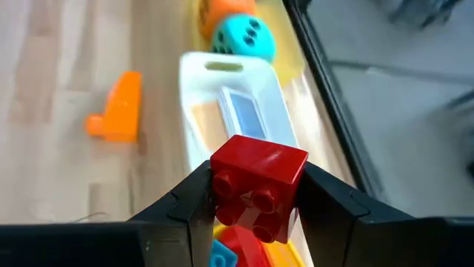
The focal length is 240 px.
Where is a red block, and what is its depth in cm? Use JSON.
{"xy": [255, 165], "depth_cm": 8.5}
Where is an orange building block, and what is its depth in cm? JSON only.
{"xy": [112, 125], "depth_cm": 28.8}
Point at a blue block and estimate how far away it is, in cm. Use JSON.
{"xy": [223, 256], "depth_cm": 24.5}
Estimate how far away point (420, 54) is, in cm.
266.1
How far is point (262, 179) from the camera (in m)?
0.082
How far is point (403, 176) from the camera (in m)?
1.727
